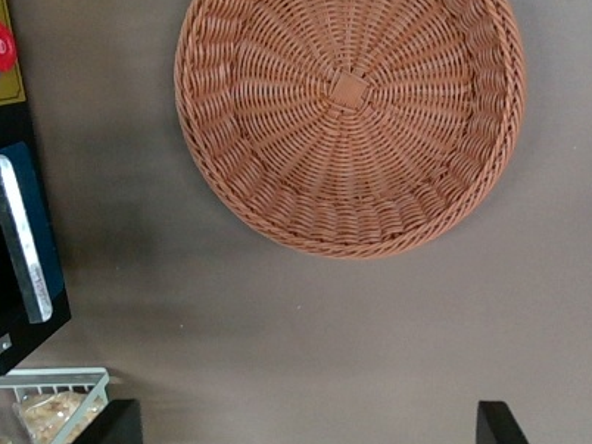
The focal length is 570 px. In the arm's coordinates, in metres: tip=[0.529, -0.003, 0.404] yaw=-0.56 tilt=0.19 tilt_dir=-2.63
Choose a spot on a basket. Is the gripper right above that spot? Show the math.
Basket: at (349, 68)
Going straight down, the gripper lands at: (377, 148)
Error right in the image ≈ -0.025 m
Error up in the image ≈ 0.073 m
Image right, in the arm's axes = (cos(yaw), sin(yaw)) = (cos(-0.56), sin(-0.56)) = (0.847, -0.531)
Image up, in the arm's axes = (-sin(yaw), cos(yaw)) = (0.531, 0.847)
Move = error right × image right + error up × image up = -0.025 × (0.847, -0.531) + 0.073 × (0.531, 0.847) = (0.018, 0.075) m
Goal = tip + move = (0.529, -0.003) + (0.018, 0.075) = (0.547, 0.072) m
Distance to move = √(0.018² + 0.075²) = 0.077 m
Lined up (within 0.02 m)? 0.077 ≥ 0.02, so no
